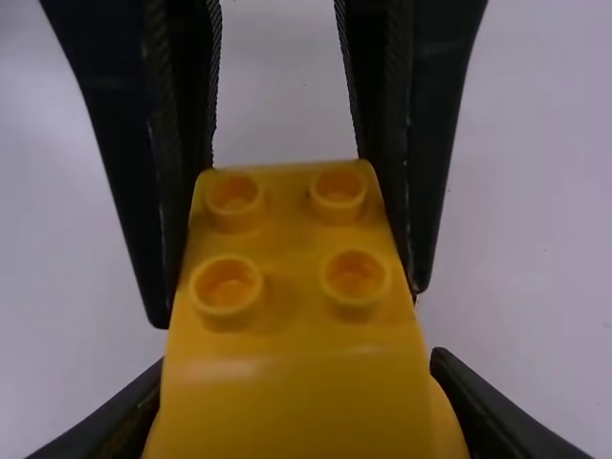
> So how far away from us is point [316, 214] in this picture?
6.3 centimetres
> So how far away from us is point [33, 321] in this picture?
11.3 centimetres
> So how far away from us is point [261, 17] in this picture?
23.7 centimetres
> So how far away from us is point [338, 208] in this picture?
6.1 centimetres
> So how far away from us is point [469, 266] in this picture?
12.2 centimetres
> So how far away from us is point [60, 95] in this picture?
18.9 centimetres
